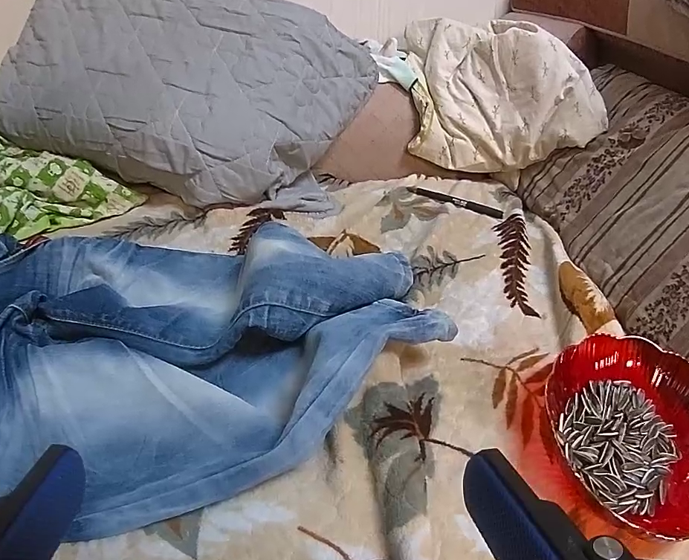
[INFO] pixel column 137, row 417 depth from viewpoint: 27.7 cm
[INFO] pixel column 73, row 352 depth value: 30.1 cm
[INFO] pixel column 118, row 544 depth estimate: 21.4 cm
[INFO] closer: pixel column 353, row 270 or pixel column 155, row 39: pixel column 353, row 270
[INFO] pixel column 482, row 331 depth from viewpoint: 43.6 cm
[INFO] direct distance pixel column 73, row 352–pixel column 118, row 544: 15.4 cm
